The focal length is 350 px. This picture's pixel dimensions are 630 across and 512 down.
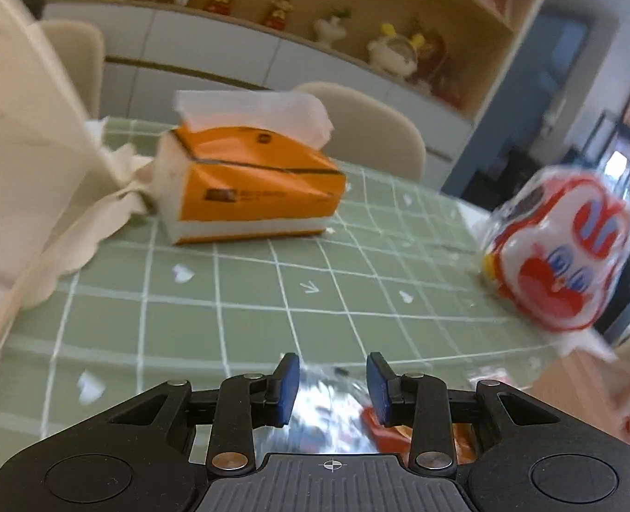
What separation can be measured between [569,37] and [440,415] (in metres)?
3.045

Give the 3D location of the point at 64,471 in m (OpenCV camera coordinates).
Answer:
(-0.051, 0.041, 0.045)

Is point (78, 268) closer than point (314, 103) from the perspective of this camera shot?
Yes

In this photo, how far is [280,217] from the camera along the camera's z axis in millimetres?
291

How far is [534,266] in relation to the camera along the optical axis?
14.01 inches

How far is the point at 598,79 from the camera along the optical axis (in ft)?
4.919

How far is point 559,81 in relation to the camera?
1.833 metres

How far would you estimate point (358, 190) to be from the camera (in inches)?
17.67

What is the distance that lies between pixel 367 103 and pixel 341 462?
2.532ft

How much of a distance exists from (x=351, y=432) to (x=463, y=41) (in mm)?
1659

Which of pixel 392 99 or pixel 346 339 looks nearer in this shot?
pixel 346 339

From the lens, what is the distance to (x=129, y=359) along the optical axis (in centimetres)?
16.2

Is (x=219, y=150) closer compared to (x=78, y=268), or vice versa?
(x=78, y=268)

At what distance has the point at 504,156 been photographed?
223.1cm

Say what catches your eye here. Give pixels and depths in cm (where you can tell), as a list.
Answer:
- orange tissue pack (247, 189): 25.6 cm
- cream bag (11, 166)
- silvery packet (326, 416): 17.6 cm

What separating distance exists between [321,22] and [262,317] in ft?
4.176

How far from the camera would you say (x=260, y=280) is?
0.257 m

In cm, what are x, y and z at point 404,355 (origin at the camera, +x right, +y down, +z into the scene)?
(6.7, 7.5, 25.0)
